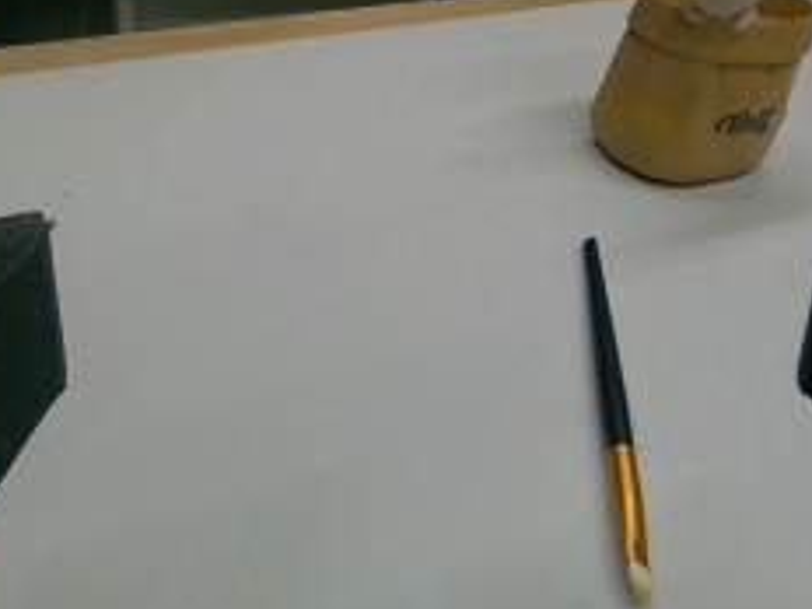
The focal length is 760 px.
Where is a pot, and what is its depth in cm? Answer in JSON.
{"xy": [705, 85], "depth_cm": 31.6}
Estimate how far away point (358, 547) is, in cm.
18.6
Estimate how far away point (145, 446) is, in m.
0.207
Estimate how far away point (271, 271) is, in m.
0.276
